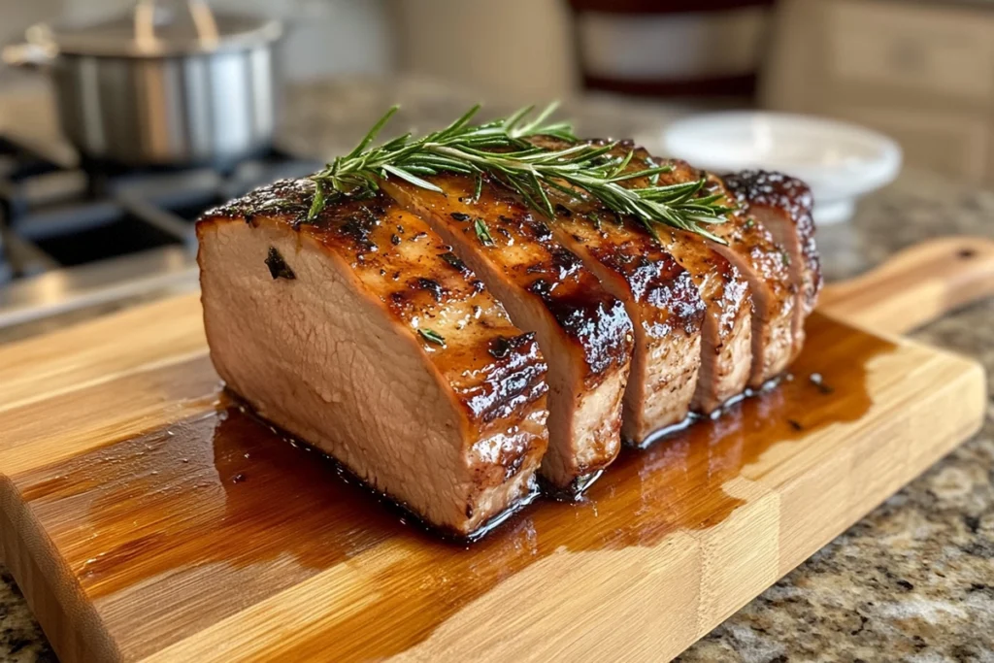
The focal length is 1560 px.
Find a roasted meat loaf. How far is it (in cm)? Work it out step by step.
Pixel: (500, 319)
Edge pixels: (212, 344), (818, 289)
Apparent size = √((818 − 212)² + (344 − 289)²) = 608 px
Physical size ≈ 17.2 cm
Distance from the camera = focal length × physical size ÷ apparent size = 1560 × 17.2 ÷ 608 = 44.1 cm
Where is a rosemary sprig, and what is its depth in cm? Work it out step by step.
Pixel: (522, 170)
Edge pixels: (316, 173), (721, 197)
Apparent size = √((721 − 316)² + (197 − 173)²) = 406 px
Physical size ≈ 12.1 cm
Distance from the camera = focal length × physical size ÷ apparent size = 1560 × 12.1 ÷ 406 = 46.5 cm
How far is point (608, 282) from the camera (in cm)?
44.2
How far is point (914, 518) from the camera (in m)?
0.467
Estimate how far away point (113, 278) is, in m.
0.591
